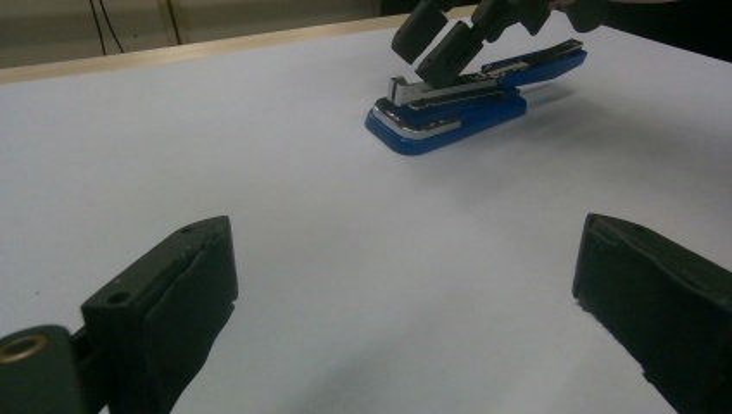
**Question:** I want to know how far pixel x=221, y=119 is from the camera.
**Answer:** 0.271 m

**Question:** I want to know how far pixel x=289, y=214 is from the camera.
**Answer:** 0.205 m

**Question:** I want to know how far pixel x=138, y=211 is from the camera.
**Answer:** 0.199 m

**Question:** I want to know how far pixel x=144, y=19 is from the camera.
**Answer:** 1.204 m

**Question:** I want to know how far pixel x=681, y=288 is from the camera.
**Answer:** 0.065 m

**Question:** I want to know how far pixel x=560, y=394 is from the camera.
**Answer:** 0.144 m

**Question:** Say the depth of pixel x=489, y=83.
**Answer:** 0.284 m

